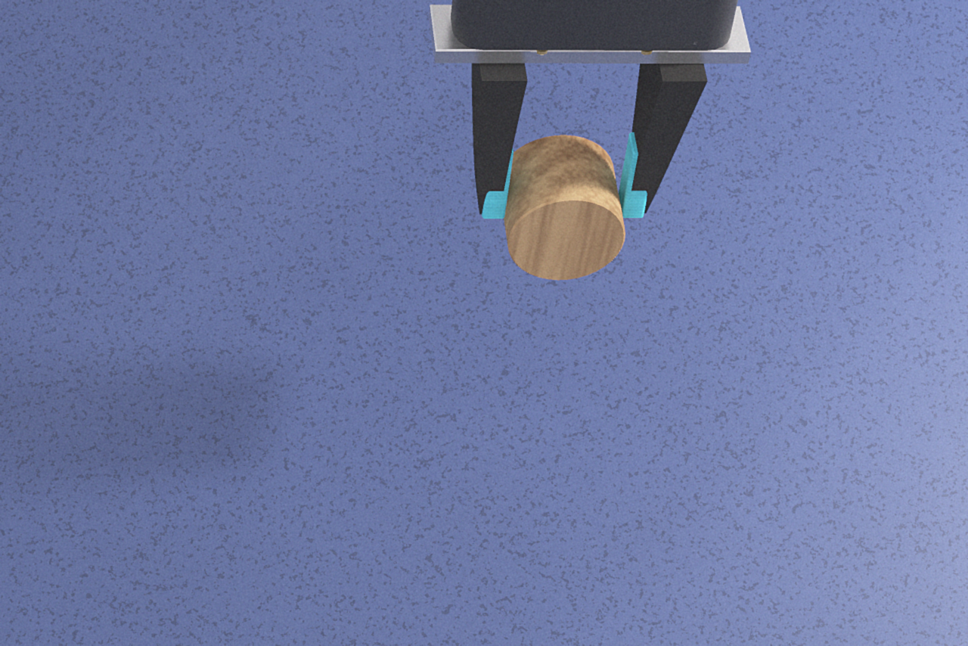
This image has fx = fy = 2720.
how far away is pixel x=938, y=472 from the camera in this shot
A rough figure will do. approximately 40 inches
which of pixel x=702, y=32 and pixel x=470, y=164 does the camera see from farther away pixel x=470, y=164
Less than 60 inches from the camera: is that where pixel x=628, y=231 is? Answer yes or no. yes
